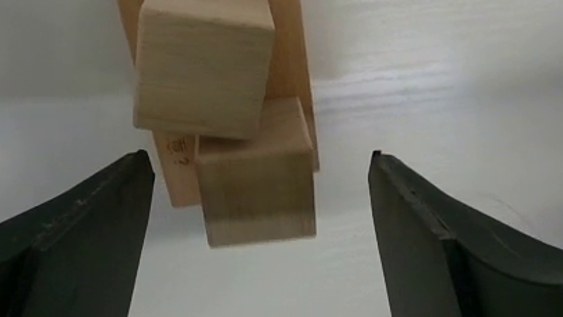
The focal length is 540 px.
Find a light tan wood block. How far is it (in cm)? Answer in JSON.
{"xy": [256, 182], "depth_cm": 13.6}
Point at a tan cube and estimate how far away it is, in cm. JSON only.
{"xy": [204, 33], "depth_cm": 11.9}
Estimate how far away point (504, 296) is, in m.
0.06
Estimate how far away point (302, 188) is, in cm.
13.9
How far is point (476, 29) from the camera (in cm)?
17.2
